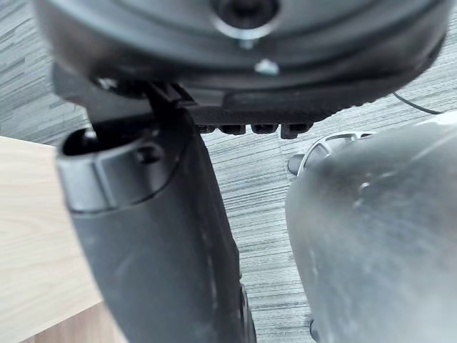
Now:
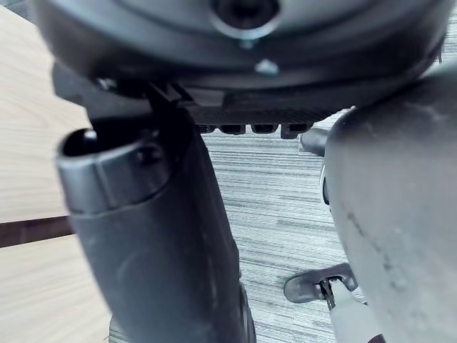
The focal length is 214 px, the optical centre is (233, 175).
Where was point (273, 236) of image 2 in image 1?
[290, 273]
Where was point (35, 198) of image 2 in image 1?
[41, 307]
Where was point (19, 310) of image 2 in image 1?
out of view
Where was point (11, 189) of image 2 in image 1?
[17, 305]
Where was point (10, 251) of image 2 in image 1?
out of view
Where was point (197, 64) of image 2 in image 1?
on the gripper
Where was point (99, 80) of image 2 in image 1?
on the gripper
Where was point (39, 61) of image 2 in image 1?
[21, 171]
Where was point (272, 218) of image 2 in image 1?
[284, 255]
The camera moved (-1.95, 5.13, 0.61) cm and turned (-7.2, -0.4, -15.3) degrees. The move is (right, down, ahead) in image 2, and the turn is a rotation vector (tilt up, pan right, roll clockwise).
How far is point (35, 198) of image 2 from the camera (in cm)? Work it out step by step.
In image 1: (41, 307)
Lens distortion: too large to triangulate
Depth ≈ 42.5 cm
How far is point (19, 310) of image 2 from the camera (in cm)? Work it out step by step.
In image 1: out of view, so can't triangulate
Depth ≈ 40.2 cm
